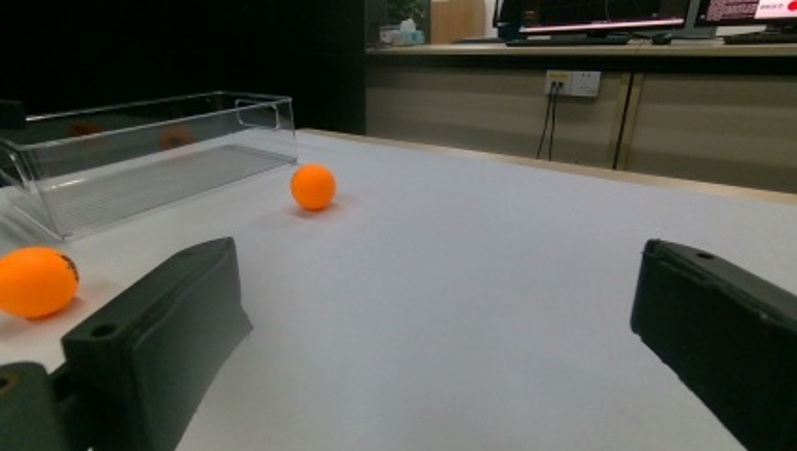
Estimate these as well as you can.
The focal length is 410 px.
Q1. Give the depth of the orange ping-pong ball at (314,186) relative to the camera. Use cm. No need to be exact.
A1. 35 cm

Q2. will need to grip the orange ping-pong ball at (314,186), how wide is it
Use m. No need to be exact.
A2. 0.04 m

